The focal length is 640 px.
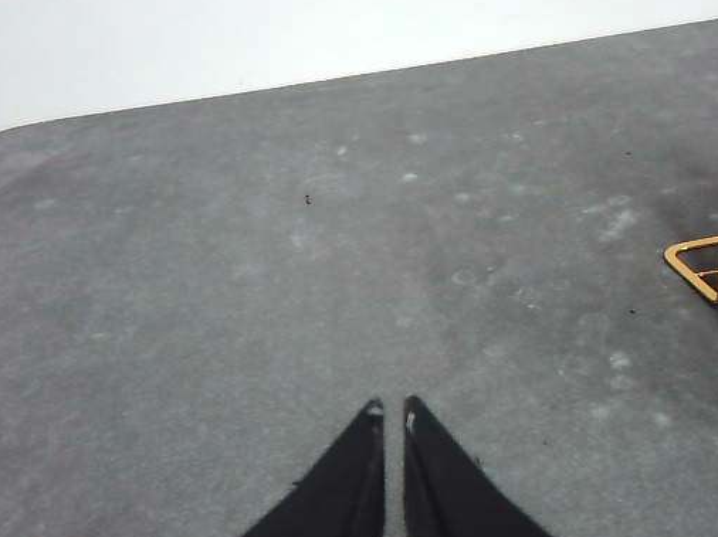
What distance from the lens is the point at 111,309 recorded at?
1.265 feet

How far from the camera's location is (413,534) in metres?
0.108

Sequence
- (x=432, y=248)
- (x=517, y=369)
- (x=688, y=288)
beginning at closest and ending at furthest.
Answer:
(x=517, y=369), (x=688, y=288), (x=432, y=248)

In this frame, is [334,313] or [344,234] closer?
[334,313]

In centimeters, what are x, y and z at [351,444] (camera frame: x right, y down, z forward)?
(-0.1, 2.8, 10.2)

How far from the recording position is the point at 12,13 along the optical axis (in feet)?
2.094

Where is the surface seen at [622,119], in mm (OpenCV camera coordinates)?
(210, -119, 504)

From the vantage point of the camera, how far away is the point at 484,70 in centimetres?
65.1

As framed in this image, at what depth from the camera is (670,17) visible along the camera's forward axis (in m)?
0.680

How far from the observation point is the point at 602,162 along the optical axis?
0.449m

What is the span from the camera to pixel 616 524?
22.4 cm

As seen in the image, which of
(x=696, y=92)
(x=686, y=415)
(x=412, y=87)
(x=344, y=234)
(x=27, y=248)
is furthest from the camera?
(x=412, y=87)

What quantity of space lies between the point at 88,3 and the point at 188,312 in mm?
420

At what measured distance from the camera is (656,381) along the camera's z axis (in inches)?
10.85

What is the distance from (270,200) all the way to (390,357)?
0.201 meters

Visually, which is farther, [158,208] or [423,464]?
[158,208]

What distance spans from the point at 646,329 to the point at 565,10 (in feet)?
1.573

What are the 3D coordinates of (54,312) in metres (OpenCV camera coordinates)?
(-0.179, 0.026, 0.393)

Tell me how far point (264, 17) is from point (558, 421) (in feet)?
1.740

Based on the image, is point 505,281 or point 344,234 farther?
point 344,234

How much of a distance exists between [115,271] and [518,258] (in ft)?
0.828

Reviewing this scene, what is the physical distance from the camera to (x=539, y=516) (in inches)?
9.11

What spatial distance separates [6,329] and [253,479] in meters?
0.205
